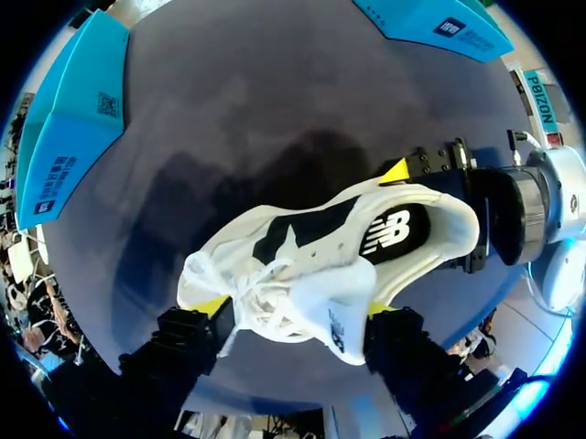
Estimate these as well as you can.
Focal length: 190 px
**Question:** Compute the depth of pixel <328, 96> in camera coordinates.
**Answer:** 18.2 cm

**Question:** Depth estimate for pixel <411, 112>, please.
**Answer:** 18.4 cm

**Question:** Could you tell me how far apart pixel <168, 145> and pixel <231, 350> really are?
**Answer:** 30.2 cm

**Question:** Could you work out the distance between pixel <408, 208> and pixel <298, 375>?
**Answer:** 30.8 cm

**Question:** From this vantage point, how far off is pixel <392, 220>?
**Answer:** 17.3 cm

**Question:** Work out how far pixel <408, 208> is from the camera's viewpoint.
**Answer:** 17.0 cm

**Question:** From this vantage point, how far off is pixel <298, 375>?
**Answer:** 25.8 cm

